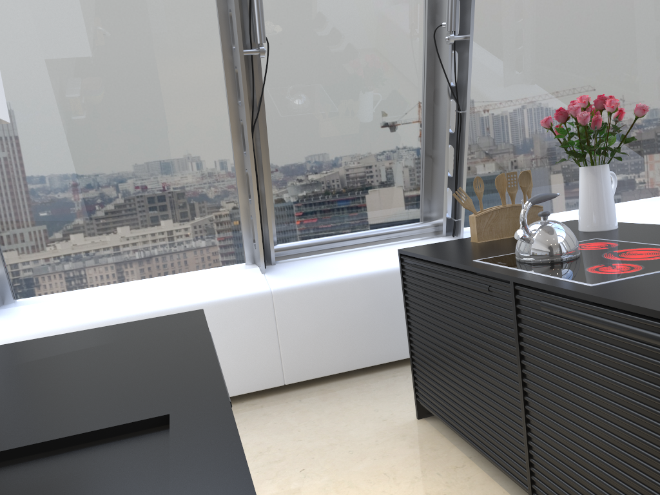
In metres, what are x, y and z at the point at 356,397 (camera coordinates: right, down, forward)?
(0.15, 0.84, 3.21)

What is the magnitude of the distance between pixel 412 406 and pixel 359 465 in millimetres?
625

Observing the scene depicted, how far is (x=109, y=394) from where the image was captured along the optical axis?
1180 mm

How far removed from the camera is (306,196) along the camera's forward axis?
12.3 feet

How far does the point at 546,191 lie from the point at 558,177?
136 mm

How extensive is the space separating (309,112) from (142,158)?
41.1 inches

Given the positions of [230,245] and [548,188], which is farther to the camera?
[548,188]

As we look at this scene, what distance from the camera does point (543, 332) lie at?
1.71 metres

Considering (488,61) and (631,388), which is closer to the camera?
(631,388)

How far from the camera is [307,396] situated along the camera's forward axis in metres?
3.32

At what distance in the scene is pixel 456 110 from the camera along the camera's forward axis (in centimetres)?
357

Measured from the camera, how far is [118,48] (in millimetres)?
3106

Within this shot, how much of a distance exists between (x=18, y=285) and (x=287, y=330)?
163 cm

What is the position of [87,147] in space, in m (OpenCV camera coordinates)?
(-1.38, -0.56, 3.24)

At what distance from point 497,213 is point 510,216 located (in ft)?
0.23

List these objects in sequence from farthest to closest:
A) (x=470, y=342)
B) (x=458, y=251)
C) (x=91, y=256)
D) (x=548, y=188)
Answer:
(x=548, y=188), (x=91, y=256), (x=458, y=251), (x=470, y=342)

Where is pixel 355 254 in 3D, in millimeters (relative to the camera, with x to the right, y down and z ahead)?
(165, 44, 3711)

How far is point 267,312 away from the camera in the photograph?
3.32m

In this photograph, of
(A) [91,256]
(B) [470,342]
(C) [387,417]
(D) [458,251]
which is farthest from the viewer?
(A) [91,256]

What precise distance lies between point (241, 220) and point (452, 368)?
179 cm

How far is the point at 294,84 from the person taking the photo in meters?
3.45

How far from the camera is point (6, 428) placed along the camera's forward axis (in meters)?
1.07

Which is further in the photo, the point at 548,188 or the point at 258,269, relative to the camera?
the point at 548,188
